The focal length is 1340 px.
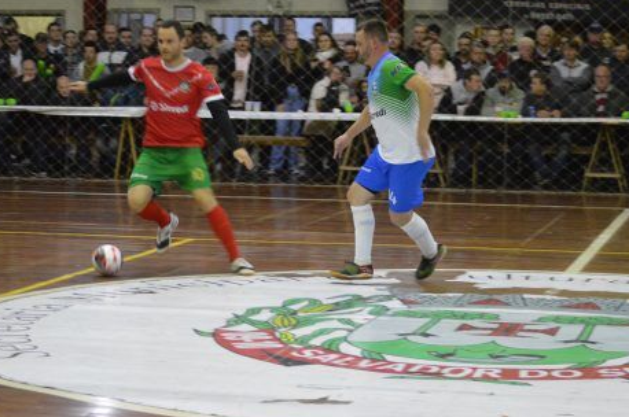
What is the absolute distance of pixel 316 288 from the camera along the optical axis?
6.78 m

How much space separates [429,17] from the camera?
1865 cm

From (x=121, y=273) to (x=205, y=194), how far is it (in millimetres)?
668

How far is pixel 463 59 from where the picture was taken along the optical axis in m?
14.3

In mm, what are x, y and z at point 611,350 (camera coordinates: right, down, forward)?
(1133, 542, 5127)

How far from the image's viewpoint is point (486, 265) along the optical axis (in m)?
7.99

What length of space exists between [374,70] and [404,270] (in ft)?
3.93

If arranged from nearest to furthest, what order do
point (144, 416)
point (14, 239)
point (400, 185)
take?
1. point (144, 416)
2. point (400, 185)
3. point (14, 239)

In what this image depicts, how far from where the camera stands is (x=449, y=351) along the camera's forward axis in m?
5.07

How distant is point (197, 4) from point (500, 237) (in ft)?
34.9

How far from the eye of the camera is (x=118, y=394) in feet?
14.3

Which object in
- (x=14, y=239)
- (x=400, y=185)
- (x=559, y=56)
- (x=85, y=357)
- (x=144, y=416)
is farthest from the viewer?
(x=559, y=56)

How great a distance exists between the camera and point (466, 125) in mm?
14324

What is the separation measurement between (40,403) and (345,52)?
36.0 feet

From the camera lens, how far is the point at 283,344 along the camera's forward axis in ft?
17.0

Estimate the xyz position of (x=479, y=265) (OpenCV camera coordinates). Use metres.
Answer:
(0.99, 0.34, 8.00)

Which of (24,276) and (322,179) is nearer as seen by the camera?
(24,276)

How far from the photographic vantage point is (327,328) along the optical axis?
5.54 meters

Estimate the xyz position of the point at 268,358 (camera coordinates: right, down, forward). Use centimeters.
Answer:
(-17, 55, 492)

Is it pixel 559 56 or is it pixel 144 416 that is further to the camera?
pixel 559 56

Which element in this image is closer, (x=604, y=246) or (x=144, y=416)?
(x=144, y=416)

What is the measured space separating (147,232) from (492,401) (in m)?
5.74

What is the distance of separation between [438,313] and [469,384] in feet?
4.89
